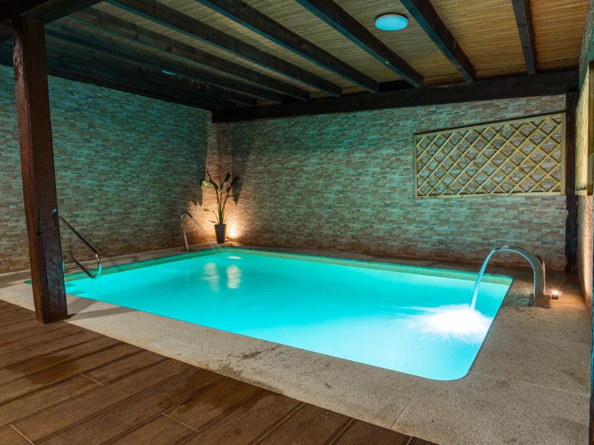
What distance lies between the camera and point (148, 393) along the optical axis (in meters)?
1.83

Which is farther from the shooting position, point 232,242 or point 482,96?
point 232,242

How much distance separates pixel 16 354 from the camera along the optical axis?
234 cm

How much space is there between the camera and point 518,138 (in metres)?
4.96

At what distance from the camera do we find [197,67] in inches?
209

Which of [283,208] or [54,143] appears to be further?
[283,208]

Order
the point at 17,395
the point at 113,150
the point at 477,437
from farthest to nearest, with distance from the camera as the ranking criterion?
the point at 113,150
the point at 17,395
the point at 477,437

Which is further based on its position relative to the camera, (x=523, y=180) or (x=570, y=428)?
(x=523, y=180)

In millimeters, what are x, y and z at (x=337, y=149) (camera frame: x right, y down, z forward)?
(658, -1193, 6429)

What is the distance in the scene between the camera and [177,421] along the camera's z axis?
1606mm

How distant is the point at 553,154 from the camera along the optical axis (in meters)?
4.75

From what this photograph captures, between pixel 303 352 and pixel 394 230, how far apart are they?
4010mm

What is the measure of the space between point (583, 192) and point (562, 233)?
6.67ft

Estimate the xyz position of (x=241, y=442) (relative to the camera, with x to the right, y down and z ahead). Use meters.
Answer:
(-0.21, 0.82, 1.46)

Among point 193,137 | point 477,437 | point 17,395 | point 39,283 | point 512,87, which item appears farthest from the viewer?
point 193,137

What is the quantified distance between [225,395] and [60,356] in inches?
47.0

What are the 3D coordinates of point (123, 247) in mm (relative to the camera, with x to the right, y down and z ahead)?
(-2850, 407, 6390)

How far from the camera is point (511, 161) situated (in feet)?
16.5

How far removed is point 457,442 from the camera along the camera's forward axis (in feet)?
4.67

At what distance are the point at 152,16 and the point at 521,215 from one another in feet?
15.5

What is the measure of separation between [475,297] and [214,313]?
2660 millimetres

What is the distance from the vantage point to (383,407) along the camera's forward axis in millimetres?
1662

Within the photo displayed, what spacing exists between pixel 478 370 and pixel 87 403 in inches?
74.7
